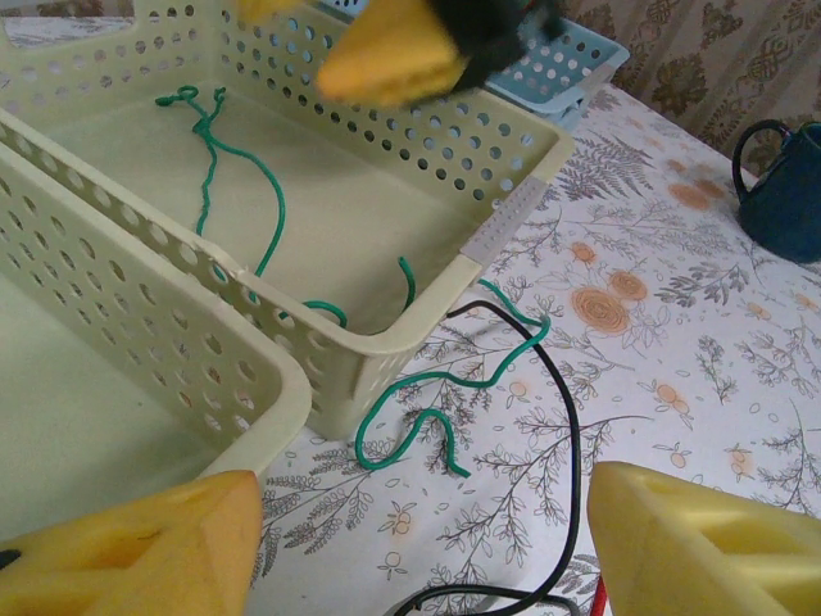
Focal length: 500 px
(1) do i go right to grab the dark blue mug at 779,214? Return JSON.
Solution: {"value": true}
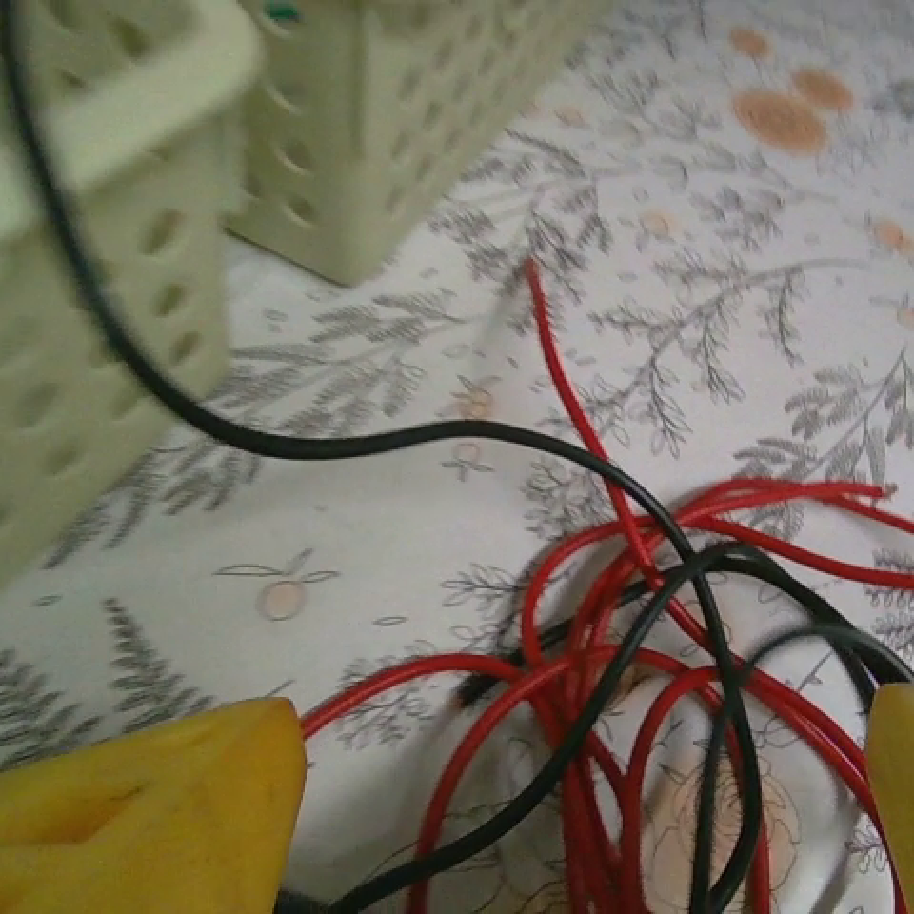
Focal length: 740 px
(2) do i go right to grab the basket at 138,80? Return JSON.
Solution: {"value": false}
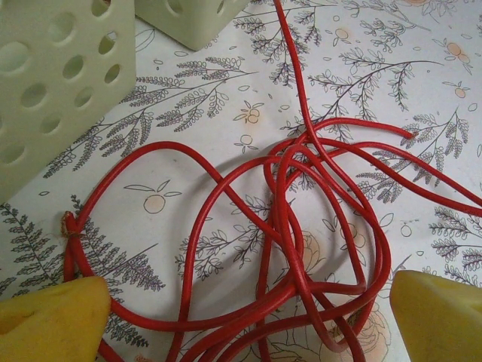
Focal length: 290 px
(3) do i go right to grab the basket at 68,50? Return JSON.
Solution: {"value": false}
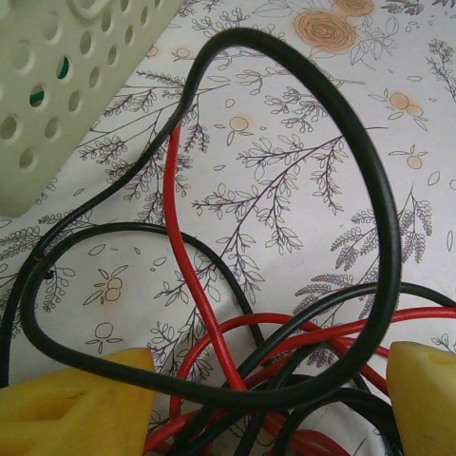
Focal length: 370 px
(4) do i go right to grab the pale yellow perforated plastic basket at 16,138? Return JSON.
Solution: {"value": false}
